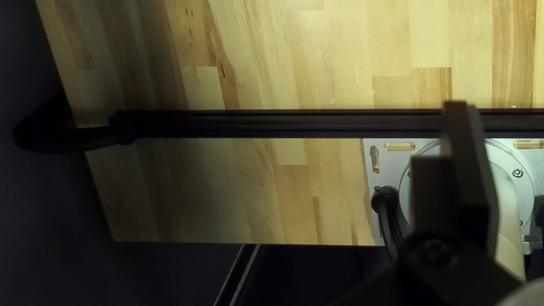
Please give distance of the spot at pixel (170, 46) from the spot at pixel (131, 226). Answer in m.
0.221 metres
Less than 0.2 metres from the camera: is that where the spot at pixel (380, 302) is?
Yes
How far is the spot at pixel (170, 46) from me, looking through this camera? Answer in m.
0.619 metres
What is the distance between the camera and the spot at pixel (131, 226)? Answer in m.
0.745 metres
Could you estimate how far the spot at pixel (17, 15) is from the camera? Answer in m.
0.649 metres
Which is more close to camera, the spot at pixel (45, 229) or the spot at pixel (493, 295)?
The spot at pixel (493, 295)
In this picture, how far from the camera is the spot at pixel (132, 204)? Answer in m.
0.727 metres
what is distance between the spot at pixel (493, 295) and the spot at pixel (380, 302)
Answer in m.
0.018 metres
